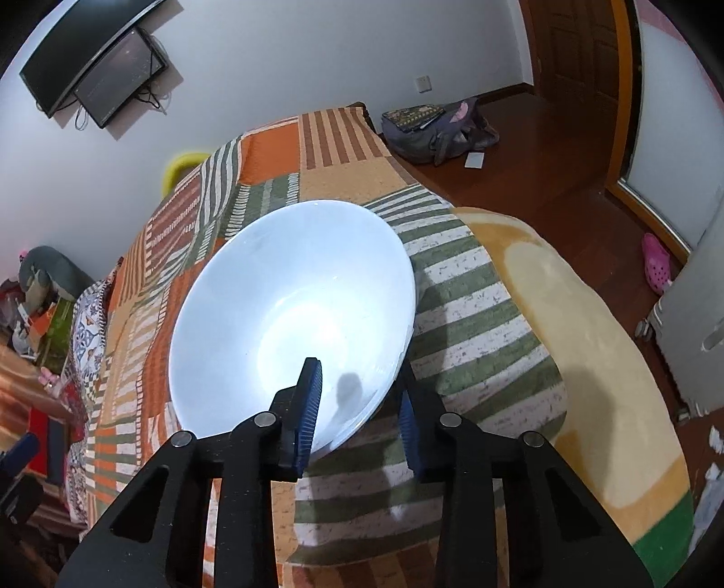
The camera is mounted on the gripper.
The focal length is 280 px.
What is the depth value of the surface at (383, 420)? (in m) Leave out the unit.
0.120

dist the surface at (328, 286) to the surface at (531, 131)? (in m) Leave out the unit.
1.560

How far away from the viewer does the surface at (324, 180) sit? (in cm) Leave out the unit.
32.5

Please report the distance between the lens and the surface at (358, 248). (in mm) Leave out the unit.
147

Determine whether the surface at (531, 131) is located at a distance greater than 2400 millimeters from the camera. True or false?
false

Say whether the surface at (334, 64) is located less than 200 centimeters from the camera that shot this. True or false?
true

